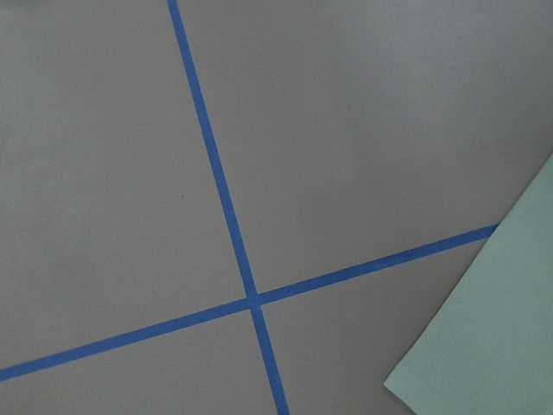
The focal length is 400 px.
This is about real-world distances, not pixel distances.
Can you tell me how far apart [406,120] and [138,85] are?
0.271 meters

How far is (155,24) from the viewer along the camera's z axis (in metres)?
0.422

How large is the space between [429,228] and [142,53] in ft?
1.105

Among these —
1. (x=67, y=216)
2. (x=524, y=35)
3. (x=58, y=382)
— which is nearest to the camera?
(x=58, y=382)

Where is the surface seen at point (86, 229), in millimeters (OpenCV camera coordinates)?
(-179, 18, 378)

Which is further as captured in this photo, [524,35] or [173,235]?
[524,35]

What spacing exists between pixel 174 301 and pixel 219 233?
0.240 ft

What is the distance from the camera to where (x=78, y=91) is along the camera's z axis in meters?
0.406

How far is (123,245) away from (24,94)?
191 mm

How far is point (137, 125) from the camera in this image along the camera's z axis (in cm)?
39.8

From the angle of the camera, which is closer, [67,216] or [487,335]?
[487,335]

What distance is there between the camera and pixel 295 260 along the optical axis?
0.371 meters

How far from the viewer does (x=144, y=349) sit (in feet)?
1.165

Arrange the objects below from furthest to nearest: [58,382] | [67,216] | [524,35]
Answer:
[524,35] → [67,216] → [58,382]

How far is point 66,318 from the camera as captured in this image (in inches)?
14.22

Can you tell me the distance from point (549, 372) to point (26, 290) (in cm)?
47.2

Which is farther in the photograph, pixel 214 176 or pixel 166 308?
pixel 214 176

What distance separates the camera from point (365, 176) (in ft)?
1.269

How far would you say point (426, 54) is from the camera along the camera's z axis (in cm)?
41.3

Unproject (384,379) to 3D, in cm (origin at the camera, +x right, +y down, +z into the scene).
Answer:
(9.4, 14.8, 34.9)

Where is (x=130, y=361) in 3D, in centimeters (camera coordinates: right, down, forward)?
(-12.8, 13.4, 35.3)

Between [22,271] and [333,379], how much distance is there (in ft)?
0.981

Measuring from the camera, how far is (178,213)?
0.380 metres
